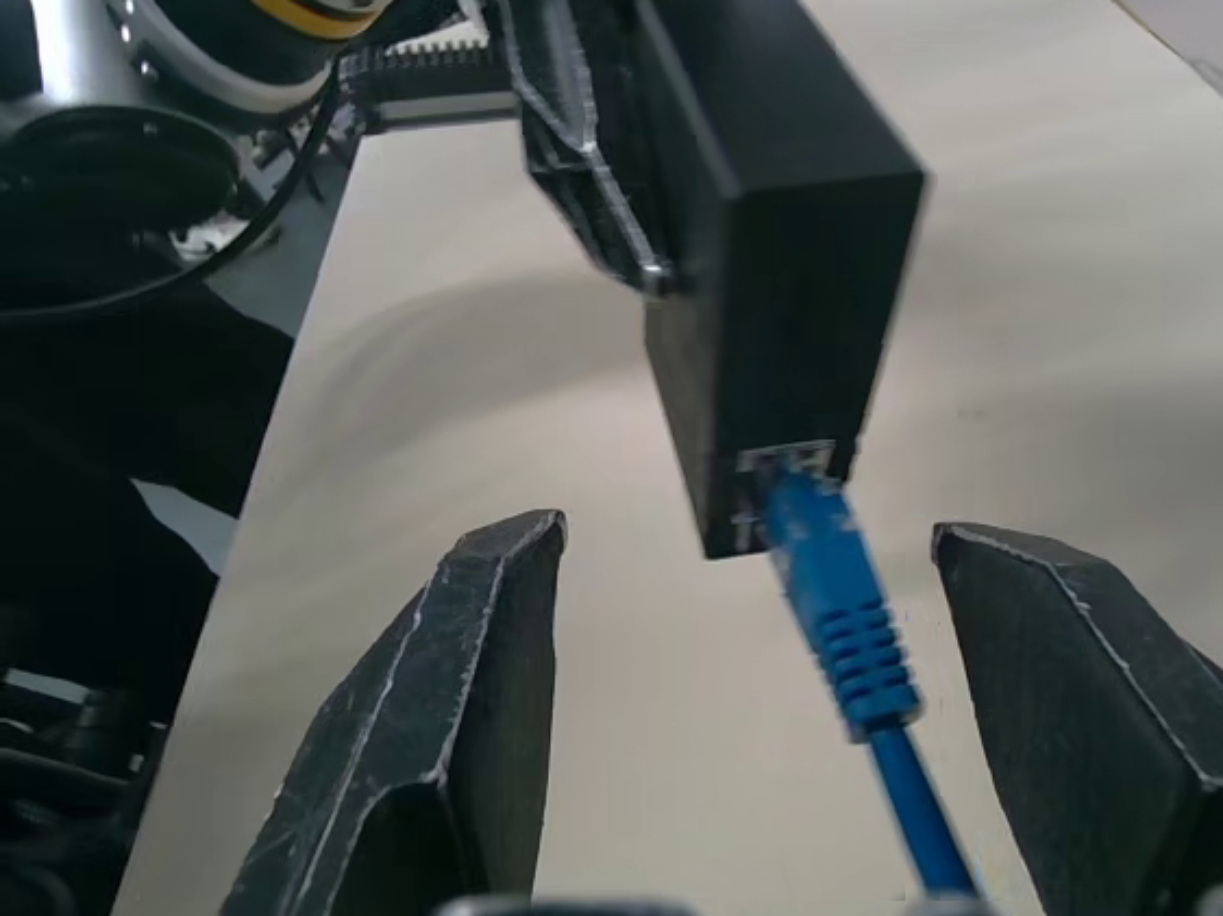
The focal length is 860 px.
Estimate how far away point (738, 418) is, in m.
0.11
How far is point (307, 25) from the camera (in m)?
0.23
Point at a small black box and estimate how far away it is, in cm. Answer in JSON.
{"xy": [791, 186], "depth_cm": 8.9}
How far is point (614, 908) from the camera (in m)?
0.05
